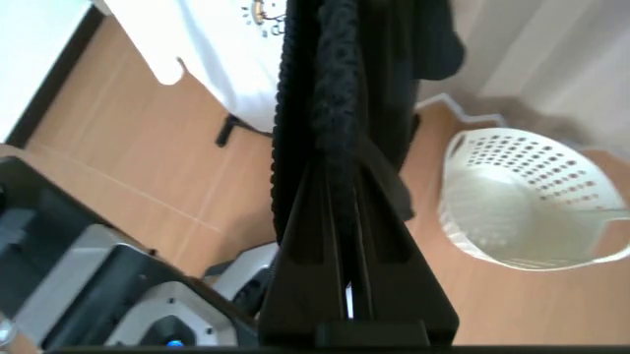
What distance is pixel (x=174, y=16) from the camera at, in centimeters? 52.4 cm.
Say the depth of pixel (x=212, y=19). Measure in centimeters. 58.5 cm.
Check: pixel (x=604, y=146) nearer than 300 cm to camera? Yes.
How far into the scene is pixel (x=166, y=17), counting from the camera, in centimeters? 51.5 cm.
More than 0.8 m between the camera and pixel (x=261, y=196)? Yes.
